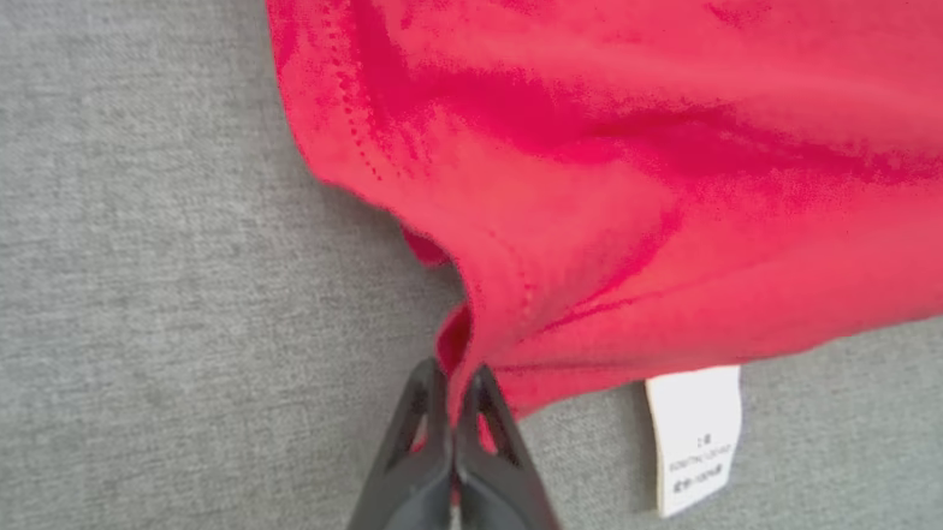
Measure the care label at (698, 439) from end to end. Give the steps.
Real size ≈ 2.9 cm
Edges: (691, 372), (705, 498)
Size in the image = √((705 − 691)² + (498 − 372)²) = 127 px
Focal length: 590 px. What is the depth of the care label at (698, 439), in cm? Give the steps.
Depth = focal length × real size / size in the image = 590 × 2.9 / 127 = 13.5 cm
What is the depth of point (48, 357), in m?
0.105
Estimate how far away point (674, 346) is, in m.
0.131
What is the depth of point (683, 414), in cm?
13.5
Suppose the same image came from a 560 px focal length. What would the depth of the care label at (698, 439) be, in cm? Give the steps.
Depth = focal length × real size / size in the image = 560 × 2.9 / 127 = 12.8 cm
